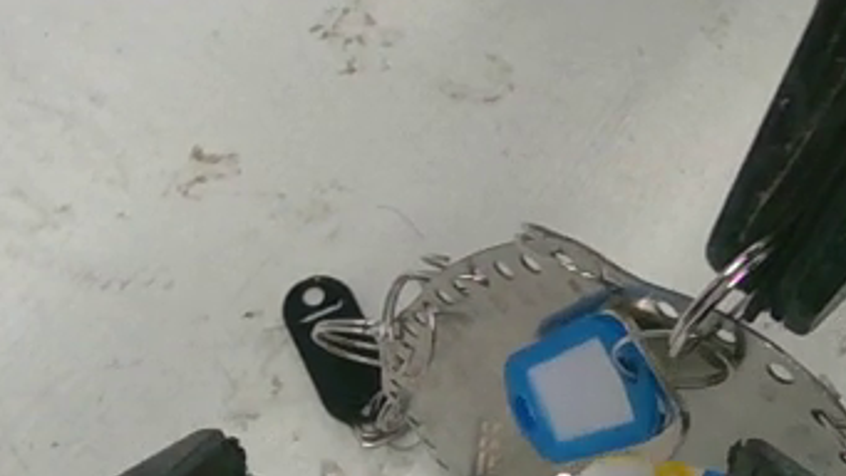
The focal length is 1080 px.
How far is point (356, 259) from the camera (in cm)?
32.9
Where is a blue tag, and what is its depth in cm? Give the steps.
Location: (581, 383)
Opposite edges: (551, 328), (613, 452)
Apparent size = sqrt((613 - 551)^2 + (452 - 328)^2) = 139 px
Real size: about 2.3 cm
Distance from the camera = focal length * real size / apparent size = 1080 * 2.3 / 139 = 17.9 cm
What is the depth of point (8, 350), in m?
0.305
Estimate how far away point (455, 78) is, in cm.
35.5
